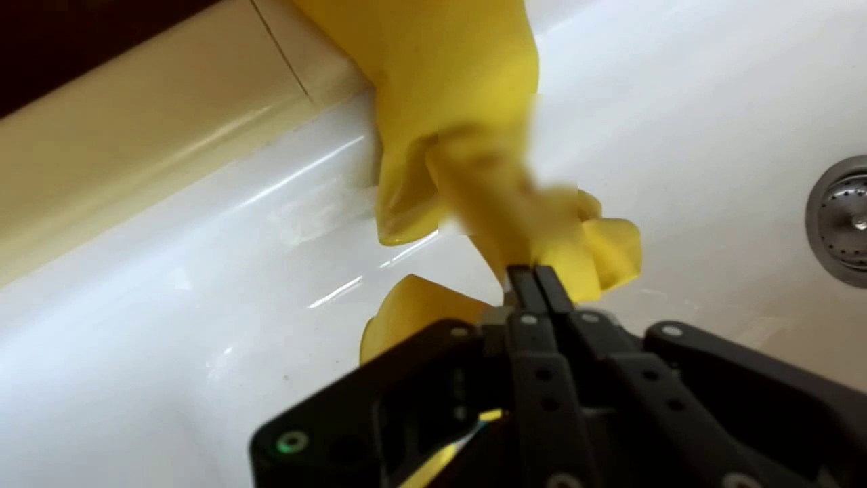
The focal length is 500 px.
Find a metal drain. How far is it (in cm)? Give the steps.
Pixel: (838, 195)
Opposite edges: (836, 164), (836, 276)
Span in the image = 276 − 164 = 112 px
True span ≈ 9.4 cm
Depth = focal length × true span / span in the image = 500 × 9.4 / 112 = 42.0 cm
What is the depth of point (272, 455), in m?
0.08
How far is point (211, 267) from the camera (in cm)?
29.0
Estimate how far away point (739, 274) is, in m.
0.41
